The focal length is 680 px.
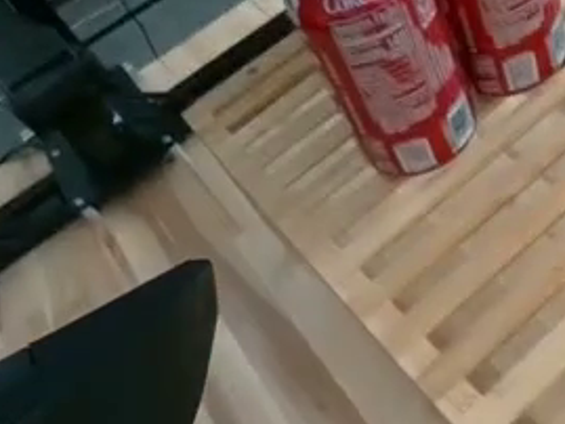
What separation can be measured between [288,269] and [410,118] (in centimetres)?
29.2

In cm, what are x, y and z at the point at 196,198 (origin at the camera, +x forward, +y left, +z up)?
(69.5, 8.1, 1.5)

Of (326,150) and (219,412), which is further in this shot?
(219,412)

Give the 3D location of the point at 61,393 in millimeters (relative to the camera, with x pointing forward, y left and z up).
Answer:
(70, 20, -17)

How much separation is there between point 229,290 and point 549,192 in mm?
342

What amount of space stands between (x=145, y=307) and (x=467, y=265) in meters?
0.241

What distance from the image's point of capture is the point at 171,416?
0.094m

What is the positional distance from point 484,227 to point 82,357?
0.882 ft

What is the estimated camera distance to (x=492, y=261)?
0.301 m

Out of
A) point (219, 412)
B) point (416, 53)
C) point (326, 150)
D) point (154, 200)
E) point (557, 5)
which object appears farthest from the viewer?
point (154, 200)

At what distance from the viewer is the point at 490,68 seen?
0.336 metres

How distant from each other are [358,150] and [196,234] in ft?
1.013

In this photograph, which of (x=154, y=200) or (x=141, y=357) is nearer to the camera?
(x=141, y=357)

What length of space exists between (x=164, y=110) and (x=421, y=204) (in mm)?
491

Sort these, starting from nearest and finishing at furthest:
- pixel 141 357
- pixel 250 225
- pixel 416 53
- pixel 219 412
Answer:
pixel 141 357 → pixel 416 53 → pixel 219 412 → pixel 250 225

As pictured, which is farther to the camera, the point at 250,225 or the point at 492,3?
the point at 250,225

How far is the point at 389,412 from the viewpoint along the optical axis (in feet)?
1.511

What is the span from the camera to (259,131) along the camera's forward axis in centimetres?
43.5

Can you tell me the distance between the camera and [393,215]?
0.343m

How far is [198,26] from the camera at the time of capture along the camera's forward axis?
108.41 inches

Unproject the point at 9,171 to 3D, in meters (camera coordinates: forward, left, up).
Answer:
(0.876, 0.319, 0.051)

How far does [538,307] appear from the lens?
279 mm

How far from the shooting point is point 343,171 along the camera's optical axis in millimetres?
380
